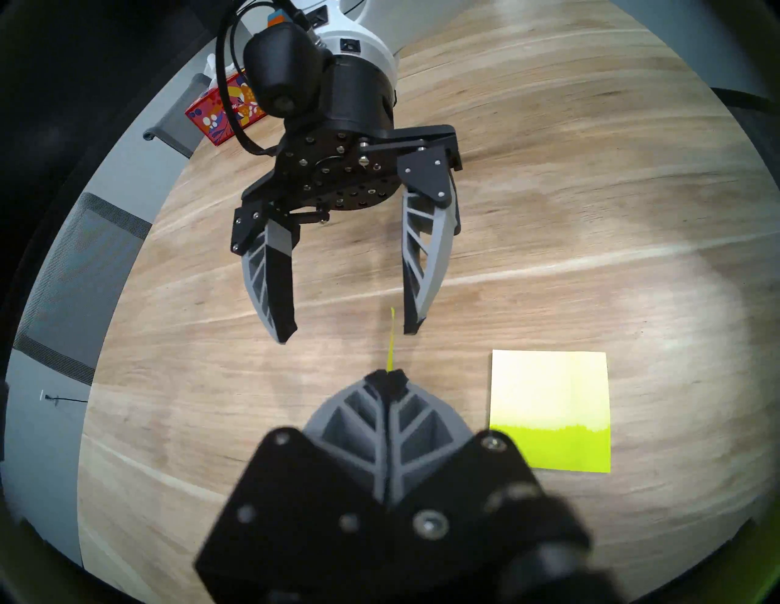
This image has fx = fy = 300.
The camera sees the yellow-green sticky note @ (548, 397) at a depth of 18.7 cm.
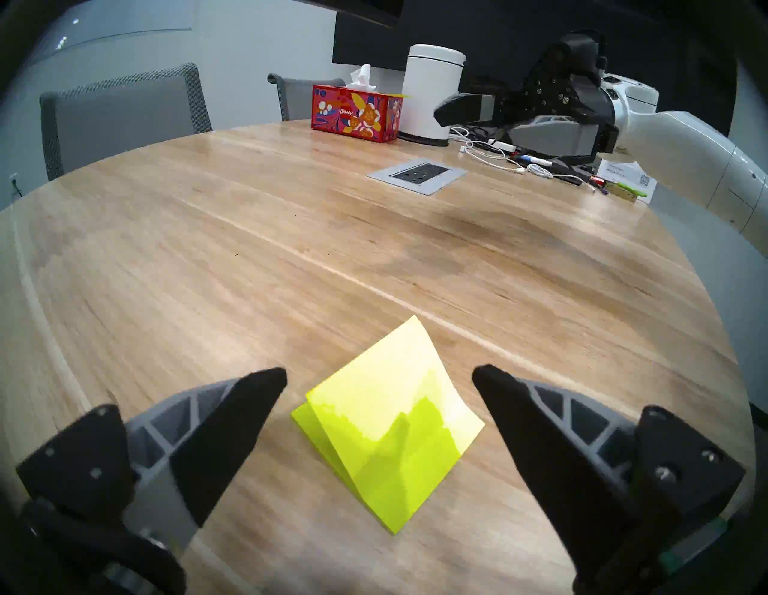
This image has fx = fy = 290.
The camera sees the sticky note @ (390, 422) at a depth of 13.4 cm.
